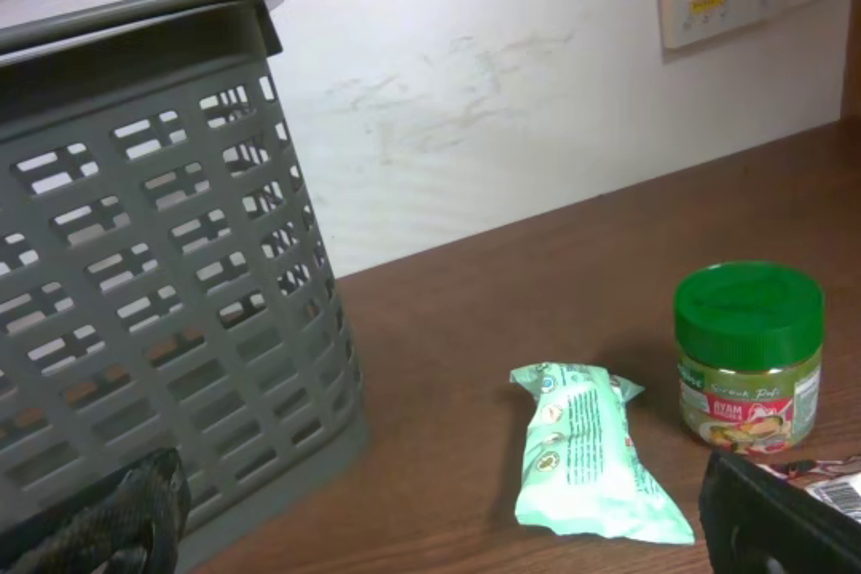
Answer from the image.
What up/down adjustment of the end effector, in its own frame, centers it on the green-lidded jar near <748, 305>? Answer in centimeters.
4.2 centimeters down
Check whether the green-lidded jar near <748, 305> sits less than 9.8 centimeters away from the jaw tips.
No
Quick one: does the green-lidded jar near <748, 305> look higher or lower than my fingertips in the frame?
Higher
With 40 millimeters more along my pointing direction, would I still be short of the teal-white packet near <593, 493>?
Yes
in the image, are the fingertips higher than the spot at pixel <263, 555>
Yes
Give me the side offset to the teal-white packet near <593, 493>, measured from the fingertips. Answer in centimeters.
6.9 centimeters to the right
